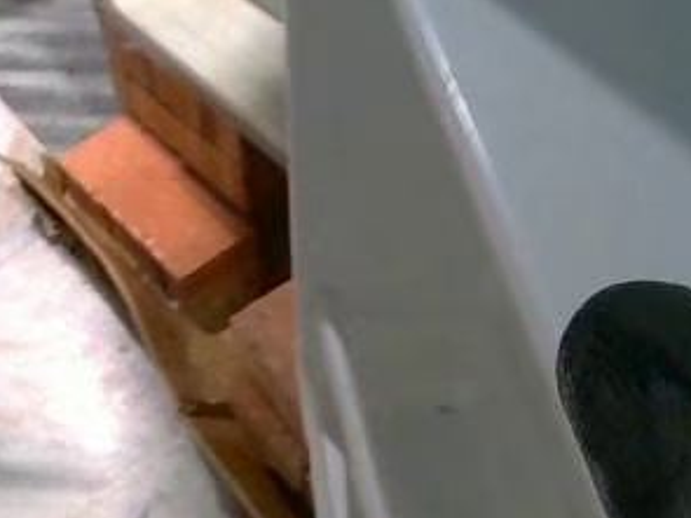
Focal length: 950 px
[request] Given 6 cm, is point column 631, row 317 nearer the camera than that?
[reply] no
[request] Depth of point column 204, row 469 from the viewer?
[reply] 79.5 cm
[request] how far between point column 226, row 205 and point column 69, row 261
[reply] 17.5 cm
